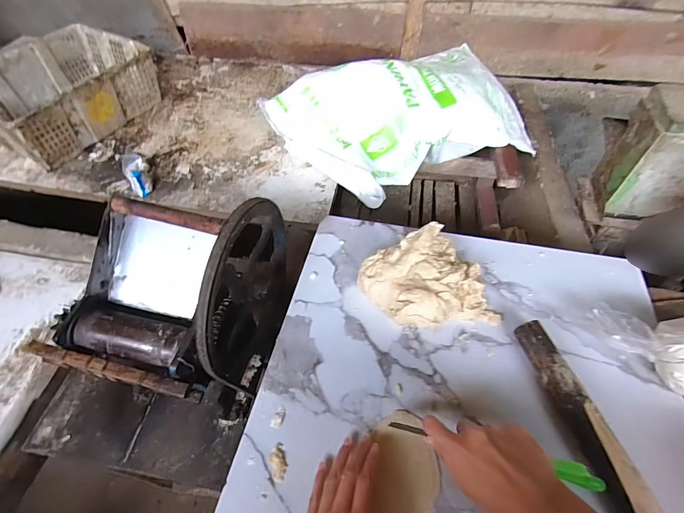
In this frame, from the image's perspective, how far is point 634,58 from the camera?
132.5 cm

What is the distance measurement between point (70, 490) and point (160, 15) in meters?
1.583

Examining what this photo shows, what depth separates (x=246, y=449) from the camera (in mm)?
414

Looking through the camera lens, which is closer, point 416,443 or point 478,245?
point 416,443

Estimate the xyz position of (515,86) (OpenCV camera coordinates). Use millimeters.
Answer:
(622, -611, 1331)

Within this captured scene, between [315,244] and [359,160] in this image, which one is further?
[359,160]

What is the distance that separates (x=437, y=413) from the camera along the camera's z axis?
43.2 cm

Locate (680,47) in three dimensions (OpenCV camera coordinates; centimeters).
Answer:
(117.7, -72.8, 128.6)

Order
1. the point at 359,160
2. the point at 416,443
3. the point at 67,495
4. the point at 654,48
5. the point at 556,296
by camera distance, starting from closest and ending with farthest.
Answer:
the point at 416,443, the point at 556,296, the point at 359,160, the point at 67,495, the point at 654,48

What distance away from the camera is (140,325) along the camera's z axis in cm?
48.9

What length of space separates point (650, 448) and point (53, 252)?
3.788 feet

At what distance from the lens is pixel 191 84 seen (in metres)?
1.306

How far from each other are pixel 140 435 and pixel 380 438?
1.505 ft

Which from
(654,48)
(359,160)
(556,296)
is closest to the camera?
(556,296)

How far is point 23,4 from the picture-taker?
55.32 inches

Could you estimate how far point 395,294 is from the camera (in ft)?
1.609

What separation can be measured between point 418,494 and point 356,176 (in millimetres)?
695

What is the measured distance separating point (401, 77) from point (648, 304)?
0.750 m

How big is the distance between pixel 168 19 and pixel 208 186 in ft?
2.764

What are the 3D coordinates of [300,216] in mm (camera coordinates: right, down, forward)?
(-105, -99, 927)

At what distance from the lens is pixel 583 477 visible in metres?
0.315

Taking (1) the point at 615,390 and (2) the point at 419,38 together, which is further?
(2) the point at 419,38

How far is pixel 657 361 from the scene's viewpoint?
439 mm
